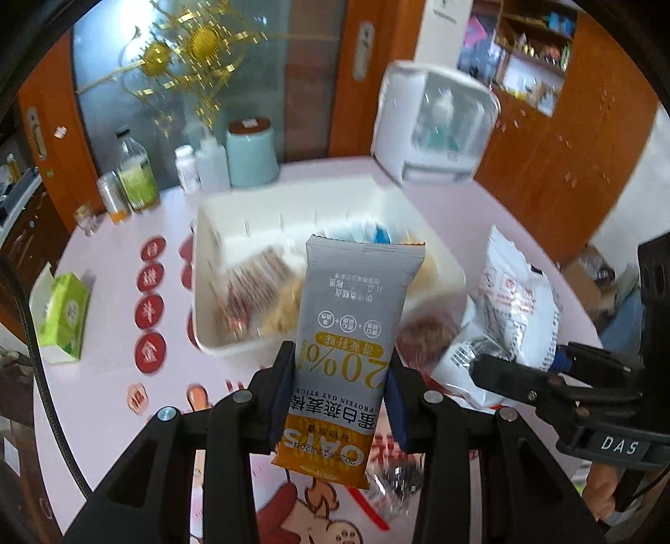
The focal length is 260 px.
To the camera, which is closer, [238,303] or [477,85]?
[238,303]

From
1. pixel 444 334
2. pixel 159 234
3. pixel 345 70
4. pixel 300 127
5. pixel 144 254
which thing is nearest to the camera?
pixel 444 334

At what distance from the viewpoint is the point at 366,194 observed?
0.43 metres

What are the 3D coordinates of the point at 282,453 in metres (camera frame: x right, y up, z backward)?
(-0.024, -0.081, -0.101)

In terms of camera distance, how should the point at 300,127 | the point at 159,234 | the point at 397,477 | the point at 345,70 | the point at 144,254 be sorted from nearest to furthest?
the point at 397,477
the point at 144,254
the point at 159,234
the point at 345,70
the point at 300,127

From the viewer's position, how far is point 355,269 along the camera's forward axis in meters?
0.11

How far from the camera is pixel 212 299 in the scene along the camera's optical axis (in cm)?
29.4

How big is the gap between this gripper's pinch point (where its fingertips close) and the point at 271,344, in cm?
11.3

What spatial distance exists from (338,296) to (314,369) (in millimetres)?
33

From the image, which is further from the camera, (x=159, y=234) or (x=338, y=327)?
(x=159, y=234)

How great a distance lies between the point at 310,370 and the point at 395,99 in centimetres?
55.7

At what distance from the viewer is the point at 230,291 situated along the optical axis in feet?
0.98

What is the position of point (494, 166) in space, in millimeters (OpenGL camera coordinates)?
(1278, 924, -1588)

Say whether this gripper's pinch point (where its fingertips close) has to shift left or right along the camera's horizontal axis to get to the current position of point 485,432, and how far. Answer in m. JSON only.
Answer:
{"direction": "right", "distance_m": 0.051}

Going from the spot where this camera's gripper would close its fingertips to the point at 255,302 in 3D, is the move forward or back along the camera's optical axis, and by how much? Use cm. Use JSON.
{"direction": "forward", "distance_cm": 16.2}

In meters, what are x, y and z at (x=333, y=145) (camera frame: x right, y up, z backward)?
(0.001, 0.360, -0.606)

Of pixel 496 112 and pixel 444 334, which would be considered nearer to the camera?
pixel 444 334

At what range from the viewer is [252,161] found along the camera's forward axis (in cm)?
44.5

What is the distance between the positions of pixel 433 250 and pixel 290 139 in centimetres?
46.3

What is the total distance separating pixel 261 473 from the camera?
21.3 cm

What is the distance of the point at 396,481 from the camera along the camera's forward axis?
0.22 meters

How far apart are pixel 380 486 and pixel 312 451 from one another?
192mm

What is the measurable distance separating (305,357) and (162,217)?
49.2 cm

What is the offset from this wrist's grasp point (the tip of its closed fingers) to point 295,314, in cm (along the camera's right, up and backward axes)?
(-4.1, 0.1, -14.7)

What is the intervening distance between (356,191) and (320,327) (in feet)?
1.18

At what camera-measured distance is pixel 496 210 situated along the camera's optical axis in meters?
0.58

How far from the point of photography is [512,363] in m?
0.11
